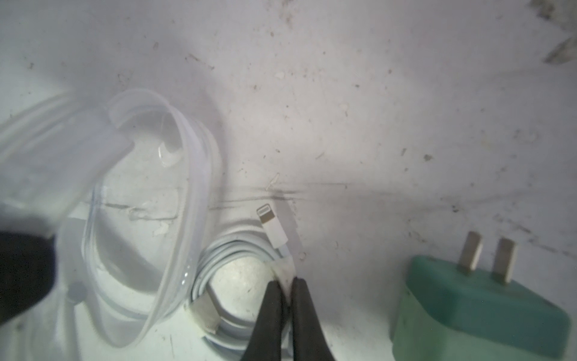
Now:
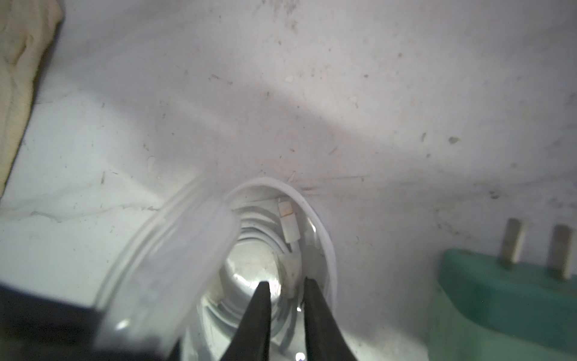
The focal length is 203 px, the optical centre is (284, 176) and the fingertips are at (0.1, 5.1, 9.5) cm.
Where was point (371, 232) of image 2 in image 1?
[350, 238]
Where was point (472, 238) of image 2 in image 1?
[435, 246]
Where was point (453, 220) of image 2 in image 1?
[421, 229]
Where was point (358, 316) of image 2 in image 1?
[333, 317]
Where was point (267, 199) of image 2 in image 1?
[246, 200]
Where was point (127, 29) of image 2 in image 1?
out of view
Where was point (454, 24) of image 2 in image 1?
[437, 52]
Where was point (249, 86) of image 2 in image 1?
[234, 75]
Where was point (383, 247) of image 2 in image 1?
[360, 252]
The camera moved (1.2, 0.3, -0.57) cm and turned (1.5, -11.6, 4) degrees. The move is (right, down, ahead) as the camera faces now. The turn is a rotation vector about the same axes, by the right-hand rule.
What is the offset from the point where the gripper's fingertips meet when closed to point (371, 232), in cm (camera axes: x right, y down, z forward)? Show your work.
Match in image 1: (350, 238)
Lens distortion: small
Corrected for the turn = (350, 238) rotated by (-1.5, 11.6, -4) degrees = (405, 243)
Shift in x = 405 - 371 = 34 px
Pixels from centre = 405 - 284 = 121 px
Depth = (focal length * move right - pixels from centre * move ahead) / shift = (203 * 1.2 - 121 * (-0.57)) / 34 = (243.6 - (-68.97)) / 34 = 312.57 / 34 = 9.2 cm
Right of the camera ~ 4.0 cm
Down from the camera ~ 2.4 cm
Offset = (right, down, depth) - fingertips = (4.0, 2.4, 9.2) - (0.1, 5.1, 9.5) = (3.9, -2.7, -0.3) cm
Between the fingers? no
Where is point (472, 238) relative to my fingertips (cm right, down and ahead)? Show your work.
Match in image 1: (435, 246)
Lens distortion: small
Corrected for the turn = (435, 246) rotated by (-1.5, 11.6, -4) degrees = (520, 253)
Shift in x = 520 - 472 = 48 px
Pixels from centre = 520 - 284 = 236 px
Depth = (focal length * move right - pixels from centre * move ahead) / shift = (203 * 1.2 - 236 * (-0.57)) / 48 = (243.6 - (-134.52)) / 48 = 378.12 / 48 = 7.9 cm
Right of the camera = (x - centre x) * depth / focal length = (472 - 284) * 7.9 / 203 = 7.3 cm
Down from the camera = (y - centre y) * depth / focal length = (238 - 176) * 7.9 / 203 = 2.4 cm
Offset = (right, down, depth) - fingertips = (7.3, 2.4, 7.9) - (0.1, 5.1, 9.5) = (7.2, -2.7, -1.6) cm
Between the fingers? no
